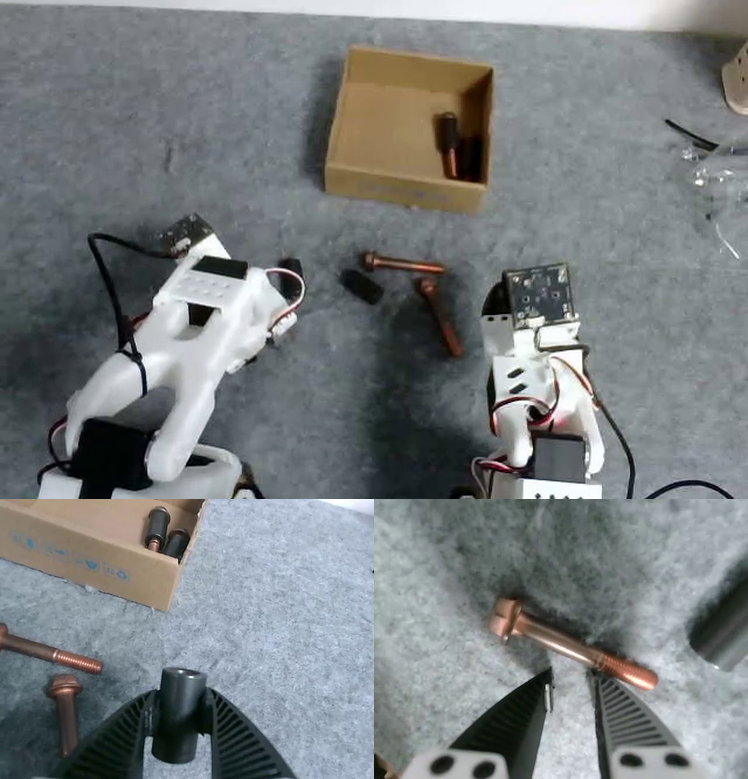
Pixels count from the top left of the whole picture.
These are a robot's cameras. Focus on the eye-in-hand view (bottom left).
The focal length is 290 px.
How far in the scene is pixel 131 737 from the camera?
0.316 ft

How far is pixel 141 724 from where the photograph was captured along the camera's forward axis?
101mm

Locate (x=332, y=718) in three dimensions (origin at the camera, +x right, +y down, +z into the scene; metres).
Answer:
(0.105, 0.058, 0.210)

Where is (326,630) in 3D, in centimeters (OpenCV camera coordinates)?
(12.4, -0.8, 26.0)

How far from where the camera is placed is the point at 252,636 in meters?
0.238

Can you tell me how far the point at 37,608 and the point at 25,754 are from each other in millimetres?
102

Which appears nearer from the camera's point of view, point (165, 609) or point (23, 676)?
point (23, 676)

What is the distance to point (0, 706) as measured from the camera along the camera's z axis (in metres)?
0.171

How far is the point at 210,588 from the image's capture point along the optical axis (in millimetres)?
260

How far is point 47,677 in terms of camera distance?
7.32 inches

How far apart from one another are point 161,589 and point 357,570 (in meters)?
0.237

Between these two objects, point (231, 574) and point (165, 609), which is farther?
point (231, 574)

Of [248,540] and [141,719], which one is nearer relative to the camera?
[141,719]

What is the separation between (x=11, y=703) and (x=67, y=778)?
12.0 centimetres

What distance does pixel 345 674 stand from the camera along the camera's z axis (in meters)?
0.236

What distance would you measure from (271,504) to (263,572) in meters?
0.133

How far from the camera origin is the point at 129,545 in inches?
7.71
